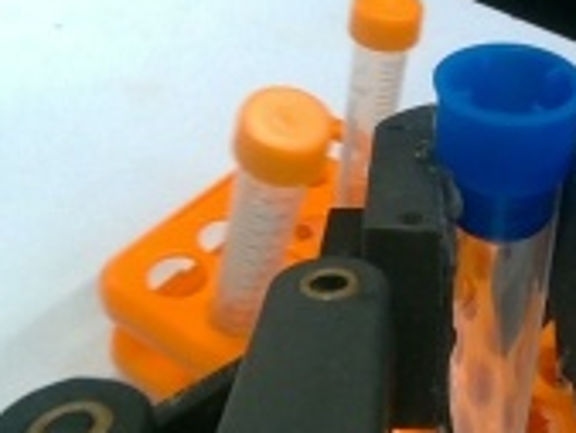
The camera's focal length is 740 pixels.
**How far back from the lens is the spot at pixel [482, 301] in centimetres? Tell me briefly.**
Looks like 9.8 cm.

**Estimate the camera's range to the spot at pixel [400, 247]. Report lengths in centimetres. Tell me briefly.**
Close to 7.7 cm.

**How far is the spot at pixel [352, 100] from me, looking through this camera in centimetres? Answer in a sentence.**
I'd say 22.7 cm.

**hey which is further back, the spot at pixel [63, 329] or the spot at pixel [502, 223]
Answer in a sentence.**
My answer is the spot at pixel [63, 329].

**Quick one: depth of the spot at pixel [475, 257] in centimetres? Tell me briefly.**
9.6 cm.

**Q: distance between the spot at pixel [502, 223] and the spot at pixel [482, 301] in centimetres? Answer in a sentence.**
It comes to 1.3 cm.

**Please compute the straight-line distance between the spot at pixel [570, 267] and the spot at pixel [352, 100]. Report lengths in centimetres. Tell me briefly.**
About 14.7 cm apart.

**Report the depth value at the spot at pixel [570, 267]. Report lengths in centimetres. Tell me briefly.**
About 8.7 cm.

